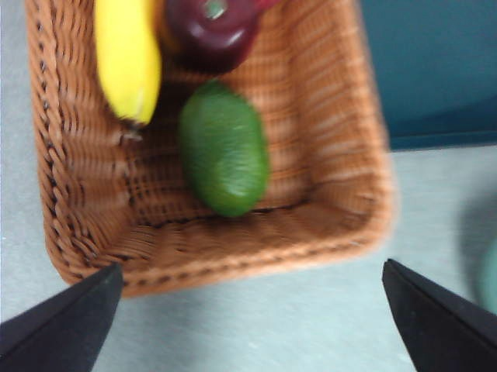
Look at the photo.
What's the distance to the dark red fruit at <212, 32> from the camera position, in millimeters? Its depth is about 206 millimeters.
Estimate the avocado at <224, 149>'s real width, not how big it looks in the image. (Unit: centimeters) 5.3 centimeters or so.
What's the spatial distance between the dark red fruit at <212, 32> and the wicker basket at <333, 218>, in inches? Somewhere around 5.4 inches.
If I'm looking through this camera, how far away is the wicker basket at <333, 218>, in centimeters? Close to 22.9 centimeters.
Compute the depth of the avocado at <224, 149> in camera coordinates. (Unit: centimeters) Its depth is about 20.4 centimeters.
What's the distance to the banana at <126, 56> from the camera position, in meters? Its depth is about 0.209 meters.
